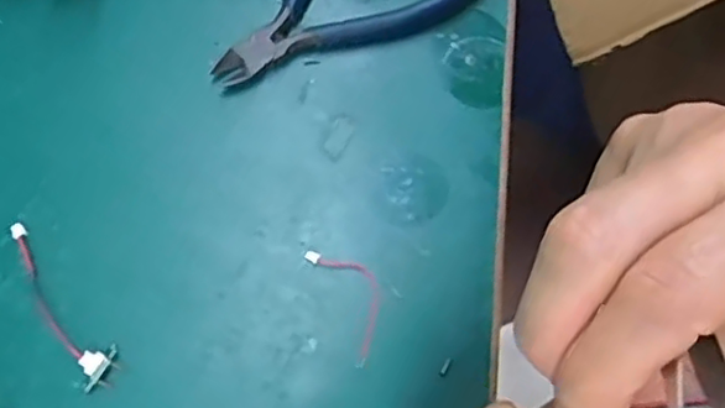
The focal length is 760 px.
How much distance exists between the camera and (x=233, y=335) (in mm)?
264

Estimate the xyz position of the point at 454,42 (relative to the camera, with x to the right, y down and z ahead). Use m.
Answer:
(0.036, -0.063, 0.299)

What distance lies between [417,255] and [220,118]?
3.48 inches

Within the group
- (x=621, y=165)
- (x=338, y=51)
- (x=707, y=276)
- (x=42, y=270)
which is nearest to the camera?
(x=707, y=276)

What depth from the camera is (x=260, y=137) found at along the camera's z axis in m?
0.282

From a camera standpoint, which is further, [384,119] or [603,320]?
[384,119]

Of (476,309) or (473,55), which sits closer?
(476,309)

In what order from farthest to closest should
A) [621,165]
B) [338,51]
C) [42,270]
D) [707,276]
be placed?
[338,51]
[42,270]
[621,165]
[707,276]

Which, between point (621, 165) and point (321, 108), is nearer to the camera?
point (621, 165)

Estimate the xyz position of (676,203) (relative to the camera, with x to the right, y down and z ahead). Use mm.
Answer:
(70, 0, 171)

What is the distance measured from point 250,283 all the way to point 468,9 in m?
0.136

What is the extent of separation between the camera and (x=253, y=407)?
258 millimetres

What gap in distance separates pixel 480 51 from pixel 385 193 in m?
0.069

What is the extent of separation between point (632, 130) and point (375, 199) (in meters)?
0.099

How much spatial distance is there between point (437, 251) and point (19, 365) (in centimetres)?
14.9

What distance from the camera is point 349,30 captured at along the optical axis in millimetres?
293

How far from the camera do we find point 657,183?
17.3cm

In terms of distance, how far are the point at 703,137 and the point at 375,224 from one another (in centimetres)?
12.5

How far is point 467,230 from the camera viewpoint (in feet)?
0.915

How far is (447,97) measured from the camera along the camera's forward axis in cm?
29.3

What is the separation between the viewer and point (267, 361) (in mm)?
262

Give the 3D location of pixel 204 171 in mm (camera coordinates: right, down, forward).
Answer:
(-57, -12, 277)

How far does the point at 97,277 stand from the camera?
265 millimetres
